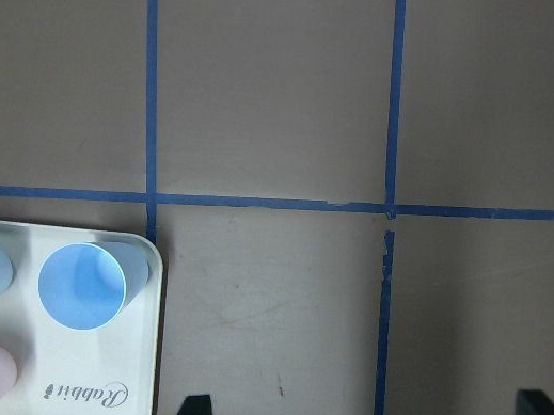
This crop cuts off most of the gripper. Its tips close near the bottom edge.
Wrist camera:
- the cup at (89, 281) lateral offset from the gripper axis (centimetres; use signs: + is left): +24.4
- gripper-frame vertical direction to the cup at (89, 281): down
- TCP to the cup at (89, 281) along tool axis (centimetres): 32.0
